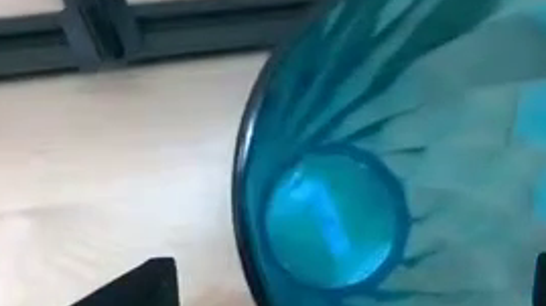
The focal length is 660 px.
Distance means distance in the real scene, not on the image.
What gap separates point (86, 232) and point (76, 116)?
46 mm

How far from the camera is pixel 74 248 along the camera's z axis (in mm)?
257

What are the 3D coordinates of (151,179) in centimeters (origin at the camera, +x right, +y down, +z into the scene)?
(-4.8, 1.1, 26.3)

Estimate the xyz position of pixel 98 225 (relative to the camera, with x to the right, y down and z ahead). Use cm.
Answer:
(-6.8, 2.9, 25.9)

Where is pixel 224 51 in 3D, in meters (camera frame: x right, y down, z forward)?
(-0.020, -0.041, 0.269)

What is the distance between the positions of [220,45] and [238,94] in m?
0.022

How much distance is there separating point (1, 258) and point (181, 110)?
0.294 ft

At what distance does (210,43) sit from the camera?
26.2 cm

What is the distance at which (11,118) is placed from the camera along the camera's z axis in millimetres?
261

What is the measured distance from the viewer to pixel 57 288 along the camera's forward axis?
254 mm

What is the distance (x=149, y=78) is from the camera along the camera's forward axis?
10.56 inches

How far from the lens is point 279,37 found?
0.266 meters

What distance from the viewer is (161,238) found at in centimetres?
26.0

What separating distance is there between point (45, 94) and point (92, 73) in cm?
2.0

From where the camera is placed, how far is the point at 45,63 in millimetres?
254

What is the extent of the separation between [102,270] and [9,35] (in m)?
0.096

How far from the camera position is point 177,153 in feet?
0.871
